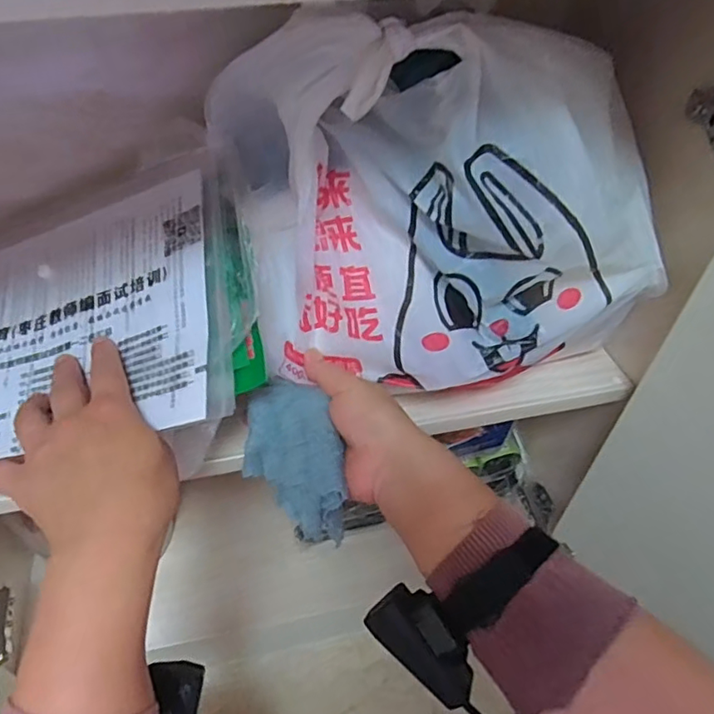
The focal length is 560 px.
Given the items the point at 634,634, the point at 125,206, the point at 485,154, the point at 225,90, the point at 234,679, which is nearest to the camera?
the point at 634,634

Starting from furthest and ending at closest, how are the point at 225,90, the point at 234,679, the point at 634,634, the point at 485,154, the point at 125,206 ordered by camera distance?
the point at 234,679 > the point at 125,206 > the point at 225,90 > the point at 485,154 > the point at 634,634

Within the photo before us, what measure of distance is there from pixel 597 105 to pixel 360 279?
0.189 meters

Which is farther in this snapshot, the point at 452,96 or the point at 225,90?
the point at 225,90

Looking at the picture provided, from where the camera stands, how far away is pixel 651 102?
0.462m

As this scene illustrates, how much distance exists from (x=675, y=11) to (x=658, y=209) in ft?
0.464

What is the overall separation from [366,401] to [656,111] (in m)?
0.325

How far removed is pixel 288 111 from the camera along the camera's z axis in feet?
1.142

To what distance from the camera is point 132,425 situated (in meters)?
0.327

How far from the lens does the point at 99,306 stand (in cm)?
41.7

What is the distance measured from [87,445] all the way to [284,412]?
14.0cm

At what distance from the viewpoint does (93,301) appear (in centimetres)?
42.1

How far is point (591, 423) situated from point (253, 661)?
516mm

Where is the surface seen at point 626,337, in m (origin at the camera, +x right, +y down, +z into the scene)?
(0.241, -0.017, 0.523)

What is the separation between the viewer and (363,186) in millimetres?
385

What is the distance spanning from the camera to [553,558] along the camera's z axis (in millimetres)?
331

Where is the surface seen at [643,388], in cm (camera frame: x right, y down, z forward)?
(24.2, 2.7, 49.4)

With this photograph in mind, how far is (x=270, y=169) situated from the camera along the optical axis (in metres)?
0.396

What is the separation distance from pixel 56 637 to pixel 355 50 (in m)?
0.344

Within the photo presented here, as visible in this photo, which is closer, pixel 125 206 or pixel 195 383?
pixel 195 383

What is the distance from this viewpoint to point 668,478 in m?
0.496

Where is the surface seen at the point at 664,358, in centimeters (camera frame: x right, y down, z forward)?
(24.4, 0.1, 46.6)
